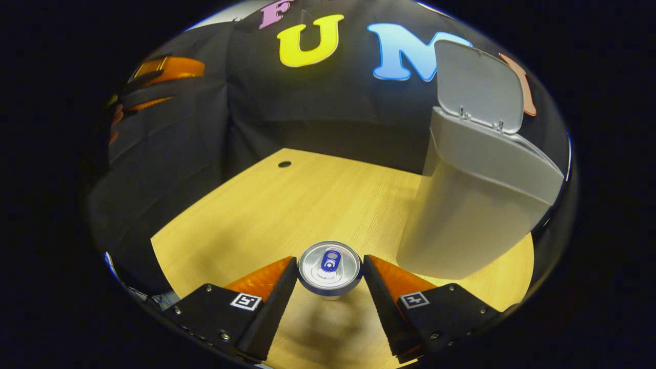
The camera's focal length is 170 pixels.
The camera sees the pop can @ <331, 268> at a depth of 4.7 in.
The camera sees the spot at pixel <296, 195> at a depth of 17.6 in.
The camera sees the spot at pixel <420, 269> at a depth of 9.2 in.
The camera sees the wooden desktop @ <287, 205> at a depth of 16.3 in.
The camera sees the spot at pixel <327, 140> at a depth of 23.9 in.
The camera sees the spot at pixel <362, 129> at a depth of 20.1 in.
